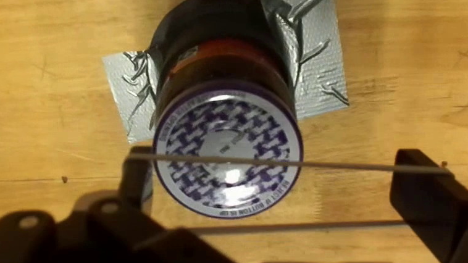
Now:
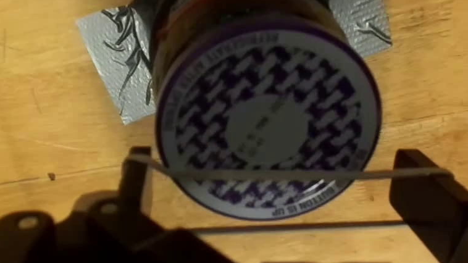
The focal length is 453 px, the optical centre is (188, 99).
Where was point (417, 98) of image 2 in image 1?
[367, 151]
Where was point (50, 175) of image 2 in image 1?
[63, 178]
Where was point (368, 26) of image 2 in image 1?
[330, 89]
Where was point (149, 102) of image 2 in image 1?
[151, 128]
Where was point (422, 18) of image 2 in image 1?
[373, 87]
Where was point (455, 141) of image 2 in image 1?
hidden
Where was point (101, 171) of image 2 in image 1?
[105, 180]
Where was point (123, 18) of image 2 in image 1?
[139, 60]
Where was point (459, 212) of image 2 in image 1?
on the gripper
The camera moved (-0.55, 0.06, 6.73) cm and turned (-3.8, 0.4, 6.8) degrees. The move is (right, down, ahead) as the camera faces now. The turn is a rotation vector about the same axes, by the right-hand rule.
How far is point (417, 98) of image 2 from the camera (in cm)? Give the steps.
Same point in image 1: (367, 151)
Lens distortion: small
Without the rotation = (367, 151) rotated by (3.8, -0.4, -6.8) degrees = (366, 100)
Disparity in x = 366 - 417 = -51 px
Pixels from centre = 366 - 188 = 178 px
Depth = (focal length * move right - pixels from centre * move ahead) / disparity = (453 * (-0.55) - 178 * 6.73) / (-51) = (-249.15 - 1197.94) / (-51) = -1447.09 / (-51) = 28.4 cm
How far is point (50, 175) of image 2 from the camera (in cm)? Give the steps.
Same point in image 1: (63, 178)
Lens distortion: small
Without the rotation = (63, 178) rotated by (3.8, -0.4, -6.8) degrees = (69, 162)
Disparity in x = 69 - 50 = 19 px
Pixels from centre = 69 - 188 = -119 px
Depth = (focal length * move right - pixels from centre * move ahead) / disparity = (453 * (-0.55) - (-119) * 6.73) / 19 = (-249.15 - (-800.87)) / 19 = 551.72 / 19 = 29.0 cm
